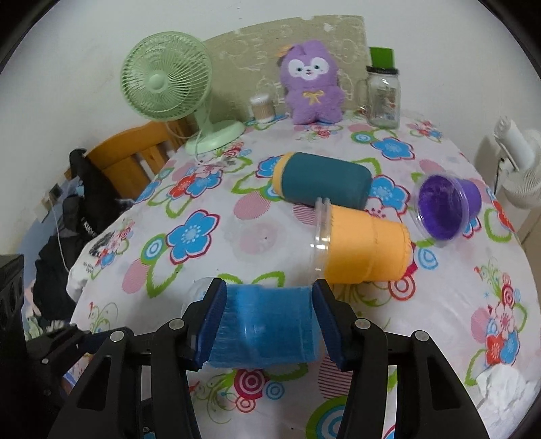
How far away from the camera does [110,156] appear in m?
0.660

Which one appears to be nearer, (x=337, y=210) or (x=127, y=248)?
(x=337, y=210)

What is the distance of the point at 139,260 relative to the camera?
0.884 feet

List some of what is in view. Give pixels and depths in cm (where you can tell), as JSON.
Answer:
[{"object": "green fan", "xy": [169, 81], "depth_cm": 29.5}, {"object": "purple plush", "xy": [313, 84], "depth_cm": 36.5}, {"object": "purple cup", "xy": [446, 209], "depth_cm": 18.1}, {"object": "glass jar", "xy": [384, 98]}, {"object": "cotton-swab jar", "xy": [261, 107], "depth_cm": 47.6}, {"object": "orange cup", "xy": [365, 250], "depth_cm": 13.8}]

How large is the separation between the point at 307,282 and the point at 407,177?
0.220 metres

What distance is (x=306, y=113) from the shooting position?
1.356ft

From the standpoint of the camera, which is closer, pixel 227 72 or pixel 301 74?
pixel 301 74

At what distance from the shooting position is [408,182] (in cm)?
24.4

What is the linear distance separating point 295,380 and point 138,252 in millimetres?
285

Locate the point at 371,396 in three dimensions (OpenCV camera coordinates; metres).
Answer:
(0.029, 0.047, 0.040)

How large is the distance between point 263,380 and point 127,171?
3.032 ft

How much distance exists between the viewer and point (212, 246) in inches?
9.95

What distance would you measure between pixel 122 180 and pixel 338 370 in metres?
1.030

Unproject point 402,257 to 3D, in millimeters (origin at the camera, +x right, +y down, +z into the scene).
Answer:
(103, 20, 136)

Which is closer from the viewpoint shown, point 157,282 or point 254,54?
point 157,282

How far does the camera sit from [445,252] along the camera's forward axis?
0.165 m

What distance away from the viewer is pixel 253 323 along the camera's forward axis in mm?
108

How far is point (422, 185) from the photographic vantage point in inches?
7.17
